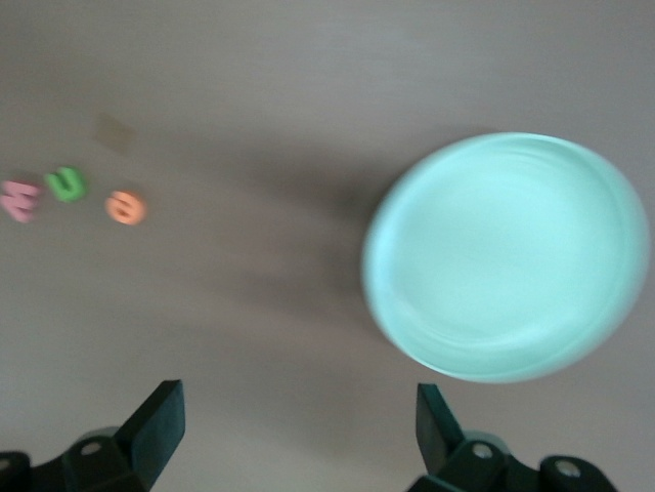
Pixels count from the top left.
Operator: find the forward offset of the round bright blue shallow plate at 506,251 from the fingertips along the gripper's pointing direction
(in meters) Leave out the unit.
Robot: 0.152
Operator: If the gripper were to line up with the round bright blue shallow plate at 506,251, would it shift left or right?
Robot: right
